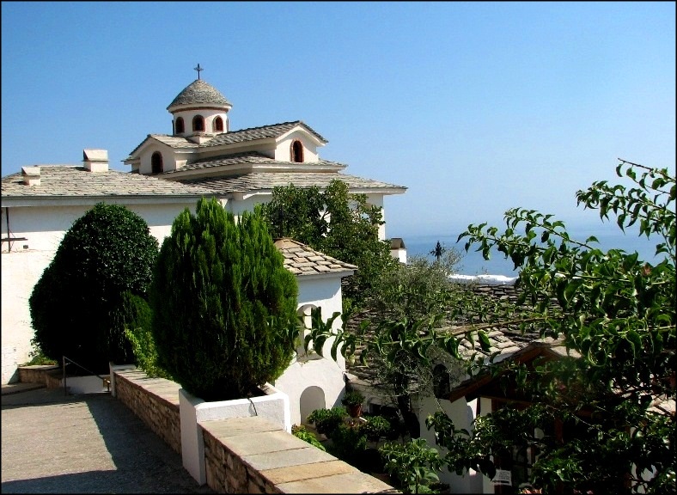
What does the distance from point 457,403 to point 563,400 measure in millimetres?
7764

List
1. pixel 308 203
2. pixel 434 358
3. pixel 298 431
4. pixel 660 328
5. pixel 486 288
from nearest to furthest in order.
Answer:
1. pixel 660 328
2. pixel 298 431
3. pixel 434 358
4. pixel 486 288
5. pixel 308 203

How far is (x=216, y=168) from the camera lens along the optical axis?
92.2 feet

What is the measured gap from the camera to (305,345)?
479 cm

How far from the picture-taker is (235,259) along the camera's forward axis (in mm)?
6289

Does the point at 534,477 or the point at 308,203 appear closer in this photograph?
the point at 534,477

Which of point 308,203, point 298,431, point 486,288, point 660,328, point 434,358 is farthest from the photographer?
point 308,203

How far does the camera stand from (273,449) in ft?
16.0

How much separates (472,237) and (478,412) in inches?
274

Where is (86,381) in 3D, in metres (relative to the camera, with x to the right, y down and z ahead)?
(-4.50, 2.40, 12.77)

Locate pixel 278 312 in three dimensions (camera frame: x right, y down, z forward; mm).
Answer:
(-534, 580, 6391)

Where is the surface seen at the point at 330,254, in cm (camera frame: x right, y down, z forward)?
(-24, 21, 2066)

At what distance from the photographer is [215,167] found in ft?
91.9

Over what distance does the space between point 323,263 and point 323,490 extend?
11.4 meters

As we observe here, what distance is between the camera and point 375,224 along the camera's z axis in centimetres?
2300

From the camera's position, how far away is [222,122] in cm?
3350

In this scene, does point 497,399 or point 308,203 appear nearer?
point 497,399

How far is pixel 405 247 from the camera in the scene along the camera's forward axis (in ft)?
109

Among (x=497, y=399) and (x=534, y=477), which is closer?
(x=534, y=477)

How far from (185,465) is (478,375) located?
267 cm

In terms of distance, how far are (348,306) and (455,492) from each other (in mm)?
5970

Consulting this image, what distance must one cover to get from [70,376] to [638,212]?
1075 centimetres

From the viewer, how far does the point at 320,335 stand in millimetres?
4449
